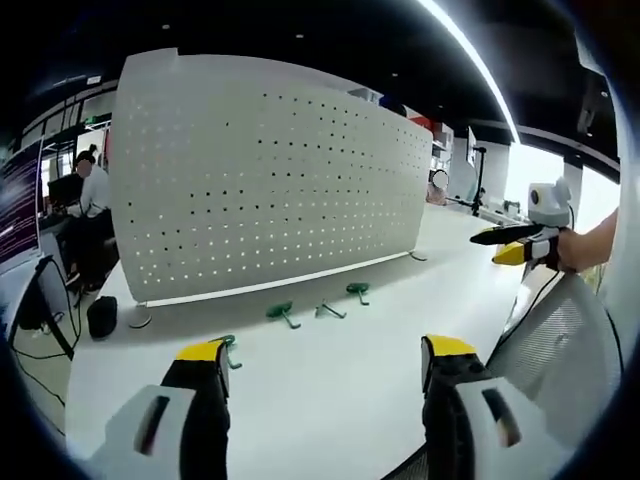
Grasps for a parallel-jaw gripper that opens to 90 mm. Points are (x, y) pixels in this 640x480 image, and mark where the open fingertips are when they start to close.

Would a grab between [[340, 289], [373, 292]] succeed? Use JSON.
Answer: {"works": true}

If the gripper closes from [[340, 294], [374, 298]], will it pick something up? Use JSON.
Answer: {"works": false, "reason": "misses"}

